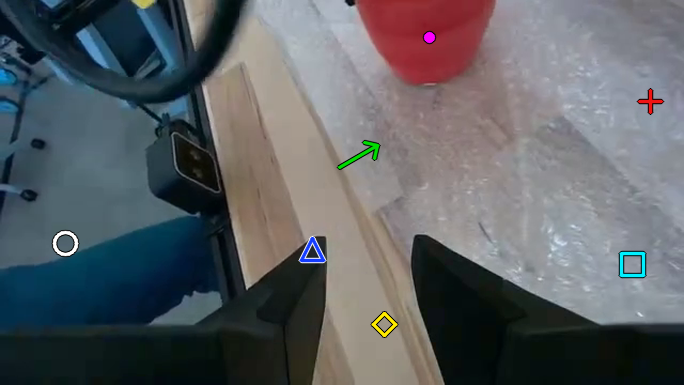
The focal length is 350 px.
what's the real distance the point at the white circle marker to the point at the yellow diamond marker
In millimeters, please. 1986
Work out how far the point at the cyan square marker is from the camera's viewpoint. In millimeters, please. 162
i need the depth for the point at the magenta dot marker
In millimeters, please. 202
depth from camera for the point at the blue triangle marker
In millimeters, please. 91
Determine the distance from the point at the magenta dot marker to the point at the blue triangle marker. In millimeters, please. 164
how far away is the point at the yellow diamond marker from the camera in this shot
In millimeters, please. 193
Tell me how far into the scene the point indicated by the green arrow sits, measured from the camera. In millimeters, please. 244
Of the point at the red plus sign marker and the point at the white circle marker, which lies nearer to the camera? point at the red plus sign marker
